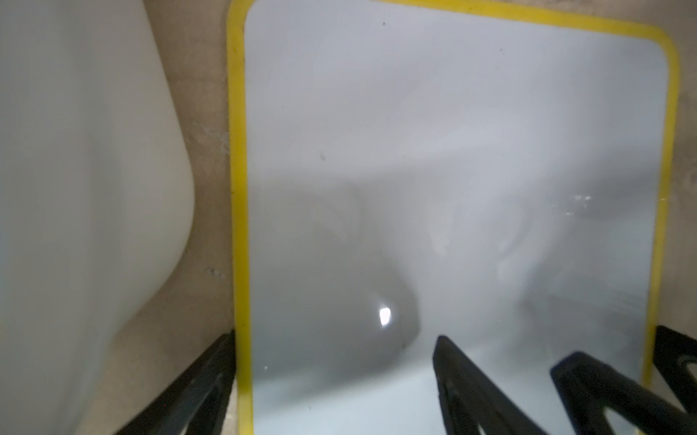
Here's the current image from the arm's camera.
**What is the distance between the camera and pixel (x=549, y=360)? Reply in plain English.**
Looking through the camera, pixel (x=549, y=360) is about 114 millimeters away.

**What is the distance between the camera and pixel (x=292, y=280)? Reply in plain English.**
Looking through the camera, pixel (x=292, y=280) is about 91 millimeters away.

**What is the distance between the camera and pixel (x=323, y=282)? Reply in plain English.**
Looking through the camera, pixel (x=323, y=282) is about 93 millimeters away.

